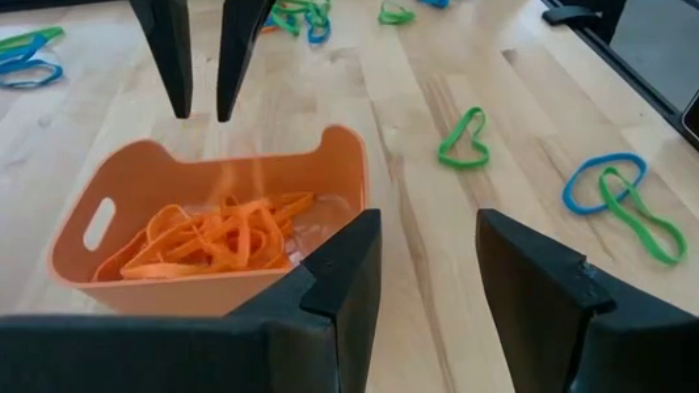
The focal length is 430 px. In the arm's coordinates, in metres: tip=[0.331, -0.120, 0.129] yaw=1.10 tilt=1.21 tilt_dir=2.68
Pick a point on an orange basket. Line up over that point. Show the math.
Orange basket: at (140, 178)
Where the gripper would land: below the image
Gap right in the image ≈ -0.165 m
Gap up in the image ≈ 0.120 m
Image right, in the arm's axes = (cos(yaw), sin(yaw)) = (cos(1.10), sin(1.10)) = (0.454, 0.891)
Image up, in the arm's axes = (-sin(yaw), cos(yaw)) = (-0.891, 0.454)
Move = gap right × image right + gap up × image up = -0.165 × (0.454, 0.891) + 0.120 × (-0.891, 0.454) = (-0.182, -0.093) m
New position = tip + move = (0.331, -0.120) + (-0.182, -0.093) = (0.149, -0.213) m
Distance to move = √((-0.182)² + (-0.093)²) = 0.204 m
Lined up before moving (within 0.02 m)? 0.204 ≥ 0.02, so no
